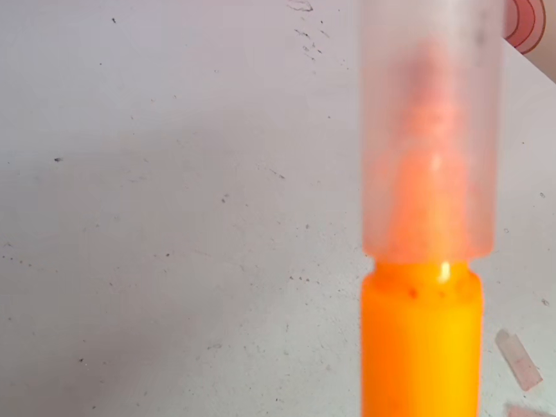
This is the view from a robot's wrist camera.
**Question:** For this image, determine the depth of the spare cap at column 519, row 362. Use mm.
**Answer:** approximately 283 mm

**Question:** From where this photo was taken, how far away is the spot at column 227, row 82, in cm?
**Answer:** approximately 42.4 cm

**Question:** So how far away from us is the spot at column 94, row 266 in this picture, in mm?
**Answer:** approximately 310 mm

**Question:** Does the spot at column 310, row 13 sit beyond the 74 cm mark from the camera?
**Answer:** no

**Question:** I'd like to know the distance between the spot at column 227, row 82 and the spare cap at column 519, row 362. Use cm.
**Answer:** approximately 33.5 cm

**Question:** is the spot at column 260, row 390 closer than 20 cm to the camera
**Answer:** no

